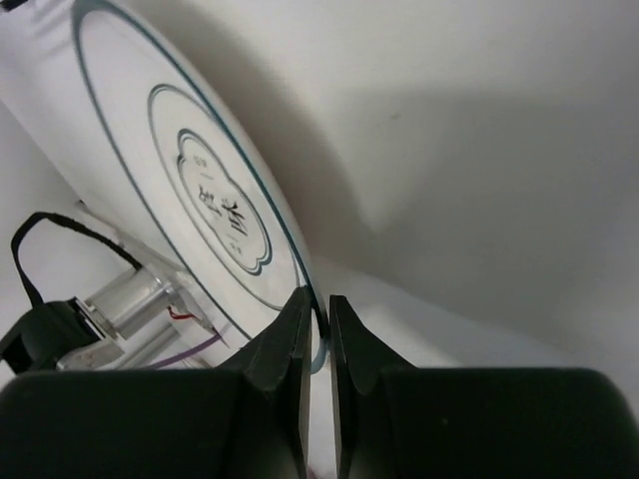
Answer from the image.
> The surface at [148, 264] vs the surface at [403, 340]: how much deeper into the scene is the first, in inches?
11.6 in
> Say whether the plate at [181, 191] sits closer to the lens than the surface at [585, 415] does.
no
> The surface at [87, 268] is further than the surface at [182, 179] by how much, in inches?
21.2 in
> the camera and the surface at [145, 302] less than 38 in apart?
yes
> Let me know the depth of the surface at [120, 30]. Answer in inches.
6.2 in
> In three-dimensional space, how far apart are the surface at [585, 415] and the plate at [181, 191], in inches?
9.4 in
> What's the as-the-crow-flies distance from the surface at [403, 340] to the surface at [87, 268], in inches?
30.9 in
